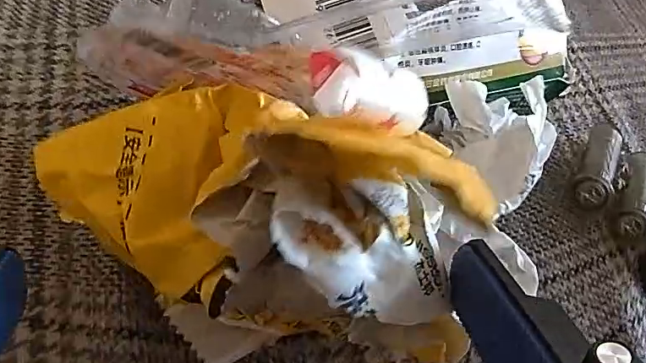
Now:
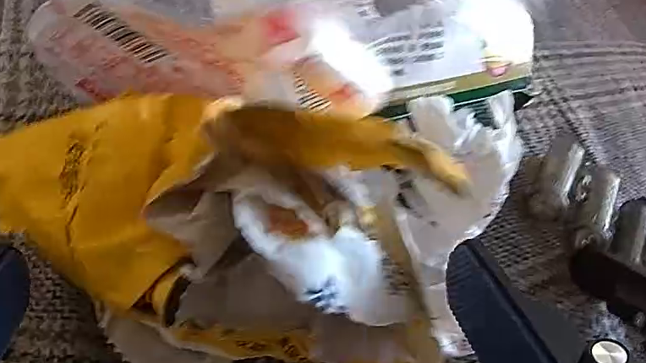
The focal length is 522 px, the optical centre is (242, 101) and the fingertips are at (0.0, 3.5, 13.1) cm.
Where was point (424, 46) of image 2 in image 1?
[462, 34]
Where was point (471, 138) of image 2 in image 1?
[507, 126]
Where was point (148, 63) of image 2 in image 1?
[197, 70]
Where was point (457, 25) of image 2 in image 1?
[493, 17]
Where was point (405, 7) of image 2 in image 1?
[443, 2]
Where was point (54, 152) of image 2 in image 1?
[110, 149]
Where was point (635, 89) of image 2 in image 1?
out of view
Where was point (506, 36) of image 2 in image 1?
[542, 28]
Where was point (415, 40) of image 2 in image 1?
[453, 28]
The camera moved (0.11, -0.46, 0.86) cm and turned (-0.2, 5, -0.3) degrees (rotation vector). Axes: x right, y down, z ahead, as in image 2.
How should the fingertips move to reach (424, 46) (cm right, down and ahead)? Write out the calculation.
In image 1: (462, 34)
Lens distortion: too large to triangulate
Estimated depth ≈ 15.9 cm
Right of the camera ≈ 5.8 cm
Down from the camera ≈ -1.8 cm
Offset = (right, down, depth) - fingertips = (5.8, -1.8, 15.9) - (0.0, 3.5, 13.1) = (5.8, -5.3, 2.8) cm
Between the fingers? no
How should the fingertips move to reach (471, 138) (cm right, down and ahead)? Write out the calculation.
In image 1: (507, 126)
Lens distortion: too large to triangulate
Estimated depth ≈ 14.2 cm
Right of the camera ≈ 6.7 cm
Down from the camera ≈ 1.1 cm
Offset = (right, down, depth) - fingertips = (6.7, 1.1, 14.2) - (0.0, 3.5, 13.1) = (6.7, -2.4, 1.1) cm
Between the fingers? no
